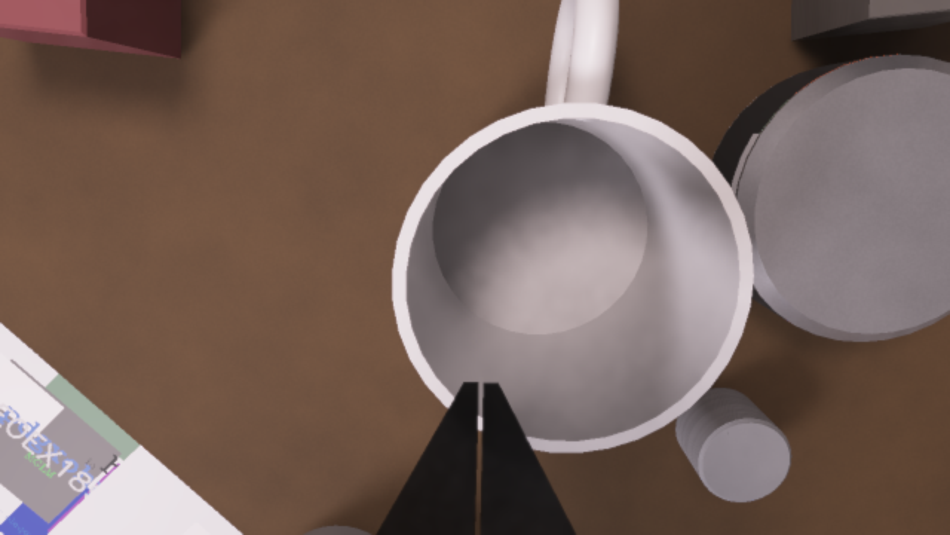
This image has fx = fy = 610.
To face the cylinder at column 734, row 446 head-on, the hand should translate 8.4cm to the right and 5.2cm down.
Along the gripper's pointing direction, the mug lies ahead of the fingertips by 9.6cm.
The gap between the jaw tips and the can at column 848, row 195 is about 12.9cm.
